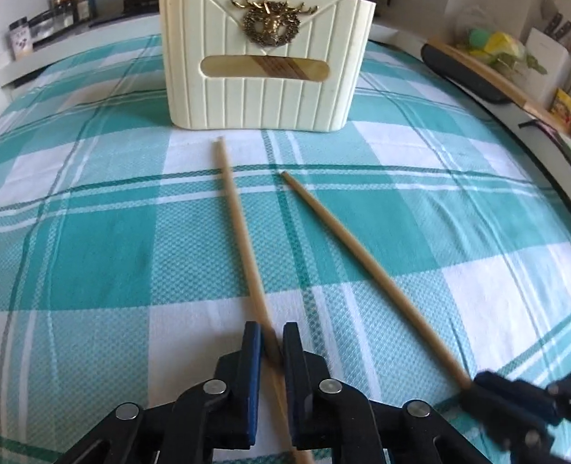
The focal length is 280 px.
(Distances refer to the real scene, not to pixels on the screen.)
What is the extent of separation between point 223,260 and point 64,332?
0.096 meters

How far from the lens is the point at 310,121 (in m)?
0.231

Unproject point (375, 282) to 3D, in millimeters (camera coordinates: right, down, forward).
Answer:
(49, 27, 148)

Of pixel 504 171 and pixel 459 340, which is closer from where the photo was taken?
pixel 459 340

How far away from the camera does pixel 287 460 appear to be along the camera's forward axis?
8.8 cm

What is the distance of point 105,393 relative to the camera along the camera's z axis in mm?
93

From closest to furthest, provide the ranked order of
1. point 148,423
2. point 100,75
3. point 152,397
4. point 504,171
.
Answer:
point 148,423
point 152,397
point 504,171
point 100,75

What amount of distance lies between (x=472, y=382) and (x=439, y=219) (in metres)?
0.120

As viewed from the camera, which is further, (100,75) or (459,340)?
(100,75)

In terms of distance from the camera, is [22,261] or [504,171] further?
[504,171]

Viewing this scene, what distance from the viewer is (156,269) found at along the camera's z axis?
0.138 meters

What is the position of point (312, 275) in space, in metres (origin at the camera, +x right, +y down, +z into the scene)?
(0.014, 0.023, 0.147)

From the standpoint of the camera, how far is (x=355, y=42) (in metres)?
0.177

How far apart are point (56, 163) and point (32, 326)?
0.506 ft

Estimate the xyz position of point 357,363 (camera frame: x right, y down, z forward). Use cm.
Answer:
(3.4, 5.9, 11.8)

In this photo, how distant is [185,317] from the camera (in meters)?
0.124

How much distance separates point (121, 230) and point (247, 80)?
0.464 ft

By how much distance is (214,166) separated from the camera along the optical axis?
0.195 metres

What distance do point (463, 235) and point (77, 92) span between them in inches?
19.02

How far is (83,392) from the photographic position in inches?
3.55

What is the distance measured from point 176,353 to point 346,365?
3.04 inches

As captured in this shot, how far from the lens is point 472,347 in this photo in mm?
130

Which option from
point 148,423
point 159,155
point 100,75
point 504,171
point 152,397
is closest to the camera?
point 148,423
